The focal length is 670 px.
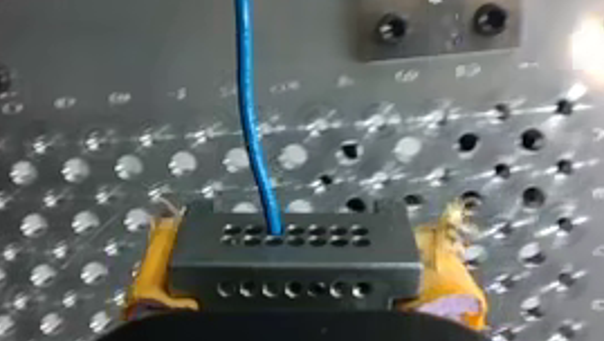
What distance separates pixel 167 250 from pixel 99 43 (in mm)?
134

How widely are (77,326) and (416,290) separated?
184 millimetres

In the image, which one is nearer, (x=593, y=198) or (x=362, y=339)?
(x=362, y=339)

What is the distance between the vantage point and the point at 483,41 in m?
0.218

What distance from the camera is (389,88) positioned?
0.228m

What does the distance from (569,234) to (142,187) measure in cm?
15.1

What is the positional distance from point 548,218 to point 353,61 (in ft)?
0.282

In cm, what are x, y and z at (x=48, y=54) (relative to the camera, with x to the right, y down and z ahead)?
(-8.9, -4.1, 23.8)

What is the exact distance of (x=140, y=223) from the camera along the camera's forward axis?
248mm

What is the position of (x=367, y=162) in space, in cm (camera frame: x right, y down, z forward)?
(2.3, -0.3, 23.4)

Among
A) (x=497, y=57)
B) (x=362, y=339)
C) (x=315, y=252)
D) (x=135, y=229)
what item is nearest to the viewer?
(x=362, y=339)

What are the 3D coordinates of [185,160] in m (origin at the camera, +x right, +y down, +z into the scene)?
(-0.042, -0.004, 0.241)

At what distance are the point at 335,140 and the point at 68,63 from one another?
0.098 meters

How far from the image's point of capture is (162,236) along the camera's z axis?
127mm

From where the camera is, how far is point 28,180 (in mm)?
248

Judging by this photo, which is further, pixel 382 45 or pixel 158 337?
pixel 382 45

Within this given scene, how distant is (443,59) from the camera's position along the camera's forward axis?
22.4 cm

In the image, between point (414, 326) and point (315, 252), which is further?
point (315, 252)

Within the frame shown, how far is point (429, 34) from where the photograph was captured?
21.9 cm

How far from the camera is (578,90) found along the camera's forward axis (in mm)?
223

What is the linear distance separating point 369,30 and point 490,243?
0.085 m

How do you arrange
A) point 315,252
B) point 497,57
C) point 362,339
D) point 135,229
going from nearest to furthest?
point 362,339 < point 315,252 < point 497,57 < point 135,229

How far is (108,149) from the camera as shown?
0.797 feet
